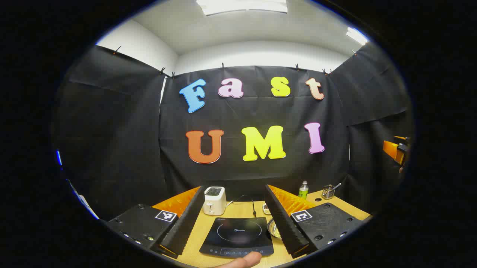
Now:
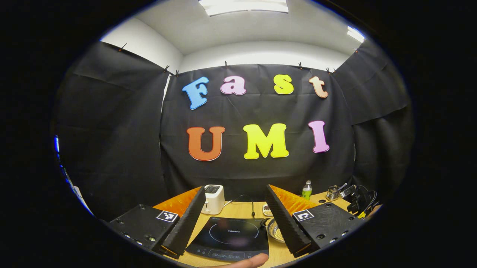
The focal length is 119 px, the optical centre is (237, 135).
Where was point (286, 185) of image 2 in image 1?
[283, 185]
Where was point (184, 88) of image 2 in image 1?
[181, 91]
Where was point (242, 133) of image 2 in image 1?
[240, 136]
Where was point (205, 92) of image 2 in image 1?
[202, 95]
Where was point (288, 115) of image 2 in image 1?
[285, 118]
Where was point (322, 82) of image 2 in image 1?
[318, 84]
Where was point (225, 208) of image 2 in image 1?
[227, 209]
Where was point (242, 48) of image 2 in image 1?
[238, 48]
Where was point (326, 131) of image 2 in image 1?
[321, 132]
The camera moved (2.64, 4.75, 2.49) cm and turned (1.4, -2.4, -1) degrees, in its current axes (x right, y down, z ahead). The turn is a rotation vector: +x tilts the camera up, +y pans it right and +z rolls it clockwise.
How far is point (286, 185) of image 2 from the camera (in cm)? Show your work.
In image 1: (283, 185)
Lens distortion: too large to triangulate
Depth ≈ 77.5 cm
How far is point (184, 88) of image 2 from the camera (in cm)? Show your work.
In image 1: (181, 91)
Lens distortion: too large to triangulate
Depth ≈ 98.8 cm
